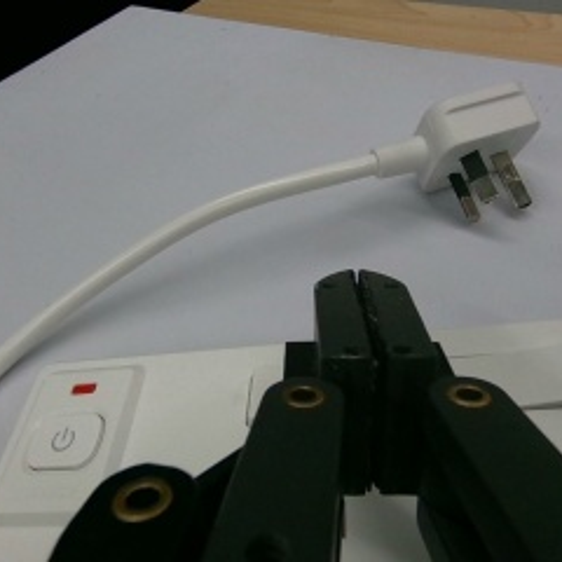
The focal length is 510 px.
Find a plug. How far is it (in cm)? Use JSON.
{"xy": [476, 127], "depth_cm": 15.6}
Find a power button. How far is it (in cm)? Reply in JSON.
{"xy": [66, 434], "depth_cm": 11.9}
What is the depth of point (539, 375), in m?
0.10
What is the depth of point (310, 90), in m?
0.26
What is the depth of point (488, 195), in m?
0.16
